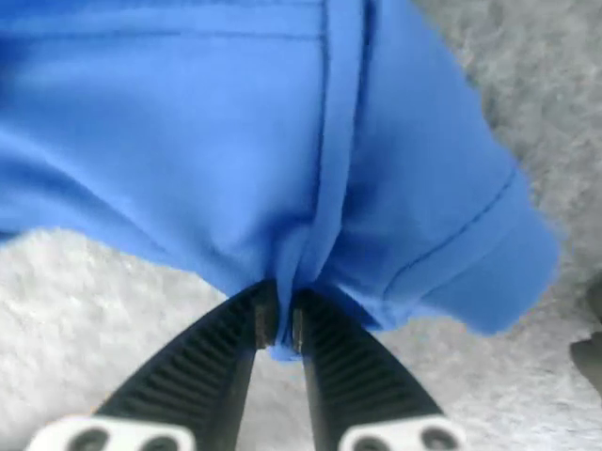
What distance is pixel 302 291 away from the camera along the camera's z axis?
4.96 inches

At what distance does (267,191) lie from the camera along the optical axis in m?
0.113

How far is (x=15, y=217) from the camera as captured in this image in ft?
0.459

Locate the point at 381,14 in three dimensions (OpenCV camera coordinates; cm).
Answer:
(1.4, -4.3, 8.6)

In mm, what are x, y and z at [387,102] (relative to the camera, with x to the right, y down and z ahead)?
(17, -27, 94)

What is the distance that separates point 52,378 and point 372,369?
18.8 centimetres

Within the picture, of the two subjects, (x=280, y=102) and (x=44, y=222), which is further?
(x=44, y=222)

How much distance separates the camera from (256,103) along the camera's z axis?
10.2cm

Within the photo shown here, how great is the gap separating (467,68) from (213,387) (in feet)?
0.312

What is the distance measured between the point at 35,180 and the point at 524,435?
0.222m

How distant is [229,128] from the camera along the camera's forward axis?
0.106 m

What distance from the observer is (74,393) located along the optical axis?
0.216 metres

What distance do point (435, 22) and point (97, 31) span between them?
81 mm

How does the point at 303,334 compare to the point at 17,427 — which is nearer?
the point at 303,334

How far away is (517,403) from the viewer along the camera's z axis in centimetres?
18.2

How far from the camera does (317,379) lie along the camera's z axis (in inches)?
3.66

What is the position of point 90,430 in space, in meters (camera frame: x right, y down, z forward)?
(-0.037, 0.034, 0.071)

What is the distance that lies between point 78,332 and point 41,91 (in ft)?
0.373

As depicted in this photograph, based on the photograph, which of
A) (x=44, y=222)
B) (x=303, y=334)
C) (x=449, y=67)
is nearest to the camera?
(x=449, y=67)

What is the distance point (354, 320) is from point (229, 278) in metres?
0.043

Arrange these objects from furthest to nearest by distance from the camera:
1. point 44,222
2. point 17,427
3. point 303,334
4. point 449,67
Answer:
point 17,427
point 44,222
point 303,334
point 449,67

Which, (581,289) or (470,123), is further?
(581,289)

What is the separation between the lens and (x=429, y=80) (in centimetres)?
9.1
